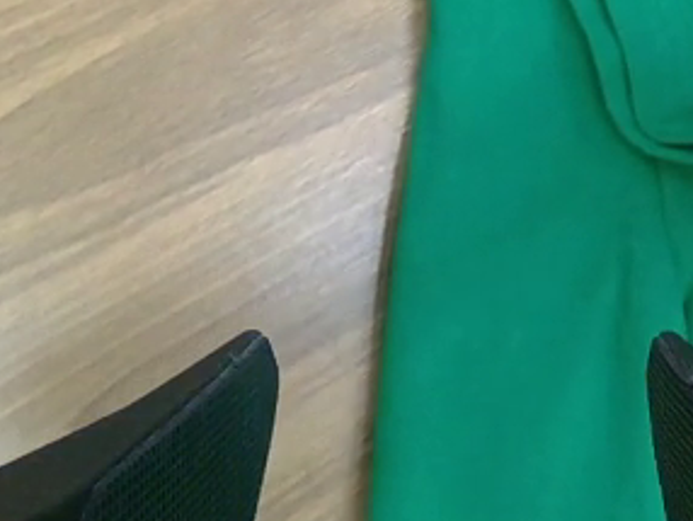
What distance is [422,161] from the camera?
28.2 centimetres

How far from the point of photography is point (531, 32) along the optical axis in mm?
295

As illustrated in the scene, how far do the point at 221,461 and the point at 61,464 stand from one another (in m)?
0.029

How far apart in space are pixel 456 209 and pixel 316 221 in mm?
42

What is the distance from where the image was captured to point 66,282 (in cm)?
26.1

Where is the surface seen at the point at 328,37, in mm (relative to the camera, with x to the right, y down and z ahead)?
(-5, -67, 286)

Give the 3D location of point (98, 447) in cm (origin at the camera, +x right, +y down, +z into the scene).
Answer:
(-2.5, 1.9, 10.4)

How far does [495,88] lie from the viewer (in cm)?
29.0

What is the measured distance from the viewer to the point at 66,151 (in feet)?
0.870

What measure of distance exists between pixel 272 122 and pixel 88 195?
2.11 inches

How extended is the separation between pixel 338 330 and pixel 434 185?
5.1 cm

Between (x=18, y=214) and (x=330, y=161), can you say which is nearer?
(x=18, y=214)

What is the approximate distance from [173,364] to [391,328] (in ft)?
0.197

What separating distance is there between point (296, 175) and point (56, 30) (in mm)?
75

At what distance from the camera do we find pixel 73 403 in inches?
10.13

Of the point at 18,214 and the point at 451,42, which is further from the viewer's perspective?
the point at 451,42

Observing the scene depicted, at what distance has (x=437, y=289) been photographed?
0.280 meters

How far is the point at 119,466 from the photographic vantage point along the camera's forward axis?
98 millimetres

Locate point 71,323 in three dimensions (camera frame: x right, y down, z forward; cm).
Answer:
(-7.0, 1.6, 26.0)

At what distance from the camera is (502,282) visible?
0.285 m
